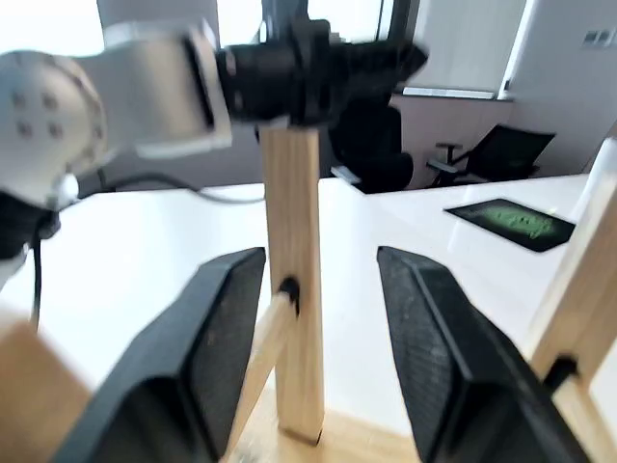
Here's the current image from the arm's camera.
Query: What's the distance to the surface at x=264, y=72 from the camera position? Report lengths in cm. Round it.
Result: ~18 centimeters
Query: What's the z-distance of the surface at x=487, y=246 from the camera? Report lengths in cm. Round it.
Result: ~59 centimeters
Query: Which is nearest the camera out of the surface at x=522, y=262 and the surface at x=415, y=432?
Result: the surface at x=415, y=432
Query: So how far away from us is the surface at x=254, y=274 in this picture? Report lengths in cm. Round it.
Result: ~9 centimeters
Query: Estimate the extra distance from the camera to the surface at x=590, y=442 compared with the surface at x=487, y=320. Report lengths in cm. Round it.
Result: ~6 centimeters
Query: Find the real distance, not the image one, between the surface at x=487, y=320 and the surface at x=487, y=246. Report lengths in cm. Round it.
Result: ~62 centimeters
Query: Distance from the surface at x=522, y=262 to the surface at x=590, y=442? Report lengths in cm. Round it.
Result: ~49 centimeters
